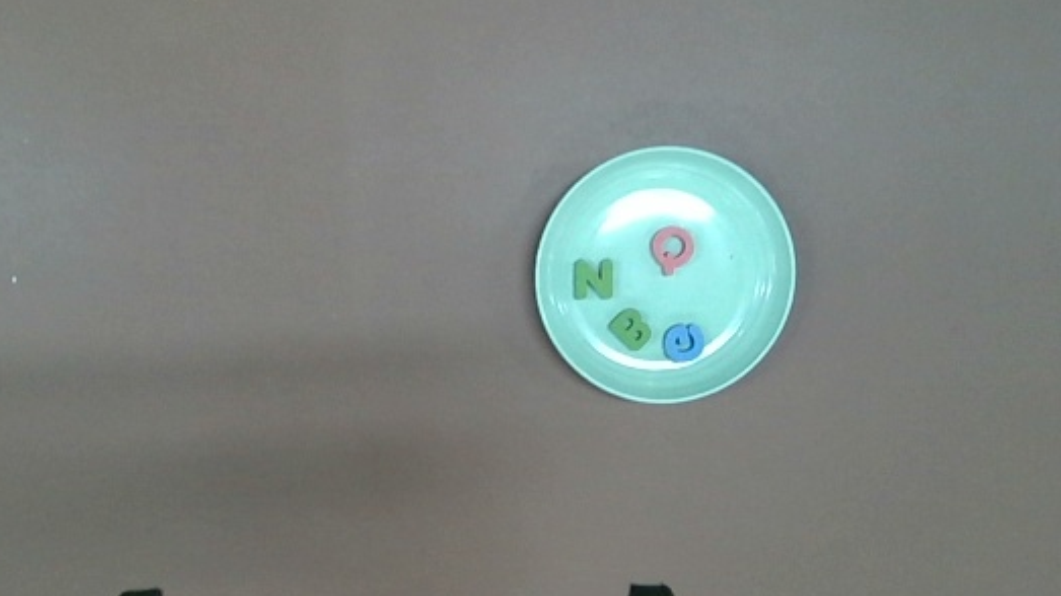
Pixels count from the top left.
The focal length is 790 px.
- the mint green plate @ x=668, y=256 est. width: 0.197m
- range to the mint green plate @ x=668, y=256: 0.621m
